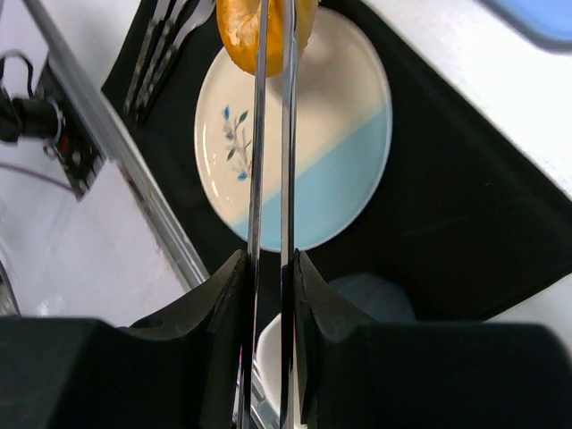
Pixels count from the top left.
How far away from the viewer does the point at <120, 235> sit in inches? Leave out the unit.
19.5
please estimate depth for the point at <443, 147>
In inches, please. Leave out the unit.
9.5
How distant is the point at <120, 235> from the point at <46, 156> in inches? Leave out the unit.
9.8
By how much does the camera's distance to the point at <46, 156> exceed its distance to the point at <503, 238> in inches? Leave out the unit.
14.9
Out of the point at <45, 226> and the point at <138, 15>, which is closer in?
point at <138, 15>
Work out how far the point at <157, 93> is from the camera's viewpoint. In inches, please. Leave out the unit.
16.1
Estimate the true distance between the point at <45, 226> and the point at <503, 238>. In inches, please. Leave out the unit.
27.9
